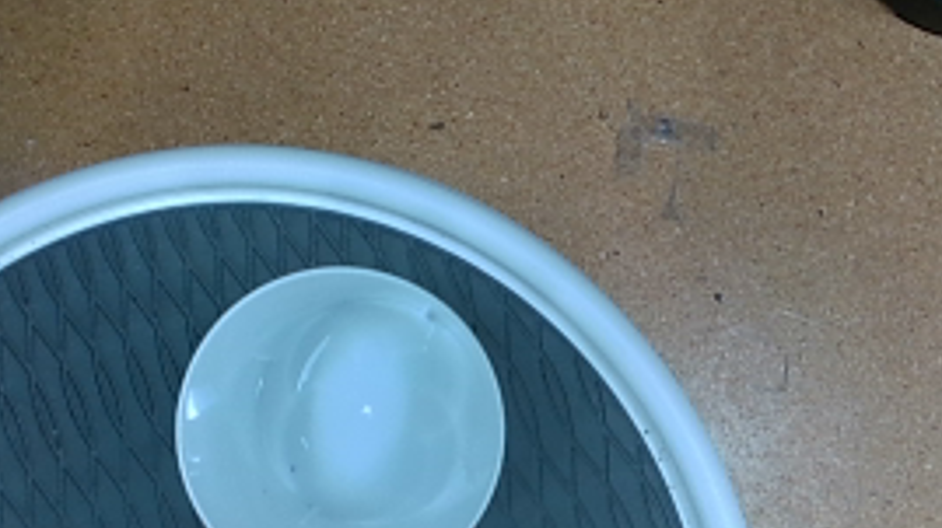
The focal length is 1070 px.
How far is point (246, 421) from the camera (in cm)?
28.6
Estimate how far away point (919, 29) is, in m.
0.492
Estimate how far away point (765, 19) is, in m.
0.495
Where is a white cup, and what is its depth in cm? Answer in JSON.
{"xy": [341, 421], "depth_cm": 30.4}
